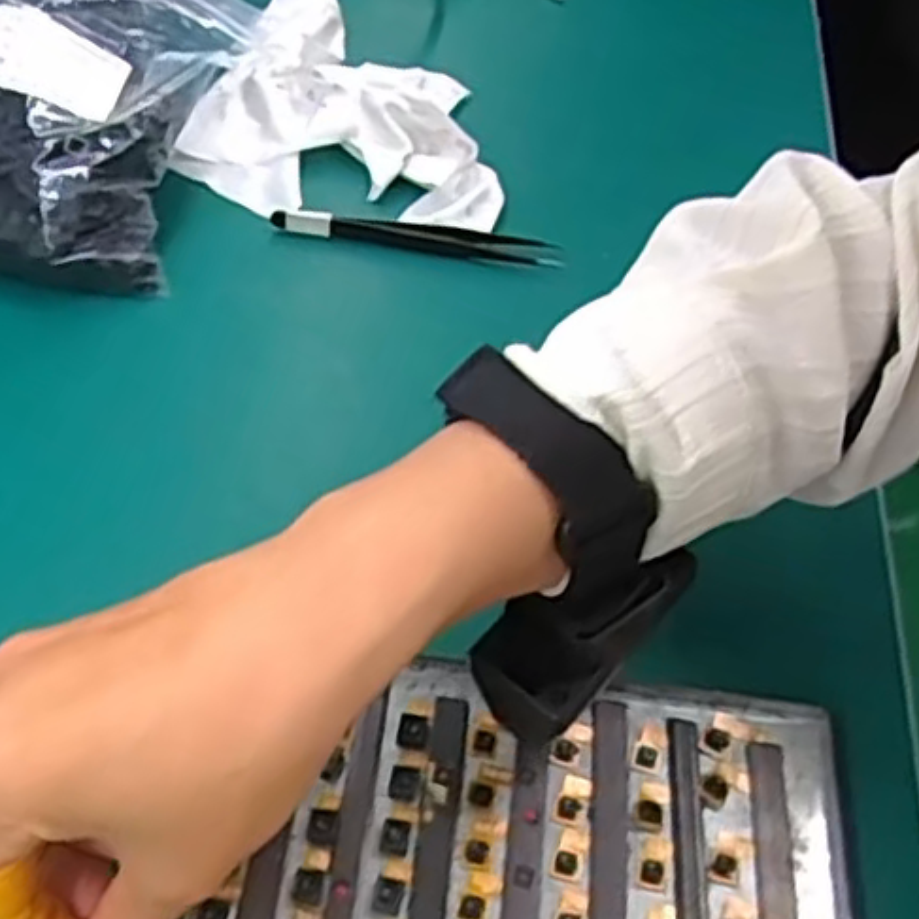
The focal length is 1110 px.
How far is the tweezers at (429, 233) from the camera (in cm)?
48.9
